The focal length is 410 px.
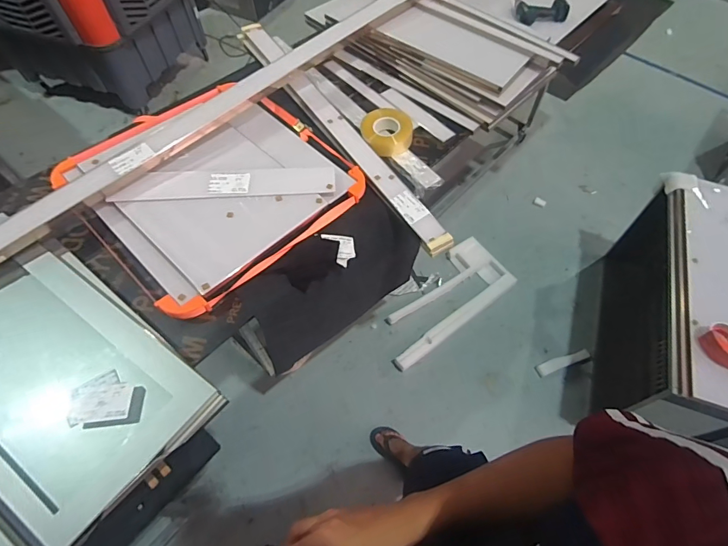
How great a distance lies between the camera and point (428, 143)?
52.28 inches

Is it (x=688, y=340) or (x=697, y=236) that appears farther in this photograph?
(x=697, y=236)

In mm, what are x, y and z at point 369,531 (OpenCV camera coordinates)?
(7, 265, 421)

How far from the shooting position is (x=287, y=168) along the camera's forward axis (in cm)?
119.0

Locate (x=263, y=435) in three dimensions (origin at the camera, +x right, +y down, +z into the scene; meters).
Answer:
(-0.355, 0.585, 1.524)

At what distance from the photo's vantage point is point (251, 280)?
1.036 meters

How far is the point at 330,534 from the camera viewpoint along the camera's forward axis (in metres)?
0.427

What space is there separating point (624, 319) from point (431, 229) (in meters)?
1.101

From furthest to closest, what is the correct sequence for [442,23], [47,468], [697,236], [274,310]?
1. [442,23]
2. [697,236]
3. [274,310]
4. [47,468]

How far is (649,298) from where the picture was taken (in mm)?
1620

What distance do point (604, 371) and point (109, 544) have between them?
1634 mm

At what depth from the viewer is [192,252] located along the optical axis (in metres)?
1.053

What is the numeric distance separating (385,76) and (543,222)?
1094mm

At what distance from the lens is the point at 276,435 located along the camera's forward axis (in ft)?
5.013

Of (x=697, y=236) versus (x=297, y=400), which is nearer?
(x=697, y=236)

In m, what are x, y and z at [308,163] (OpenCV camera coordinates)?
(-0.153, -0.316, 1.199)

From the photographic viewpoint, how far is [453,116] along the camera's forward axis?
1.380m

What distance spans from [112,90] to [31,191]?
138.4 cm

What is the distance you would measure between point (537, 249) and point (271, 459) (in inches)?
55.30

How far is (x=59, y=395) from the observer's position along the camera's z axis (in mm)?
880

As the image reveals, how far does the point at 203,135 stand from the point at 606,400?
1707mm

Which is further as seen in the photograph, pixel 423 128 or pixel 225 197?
pixel 423 128

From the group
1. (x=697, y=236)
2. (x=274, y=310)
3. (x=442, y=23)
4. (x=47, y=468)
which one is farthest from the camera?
(x=442, y=23)
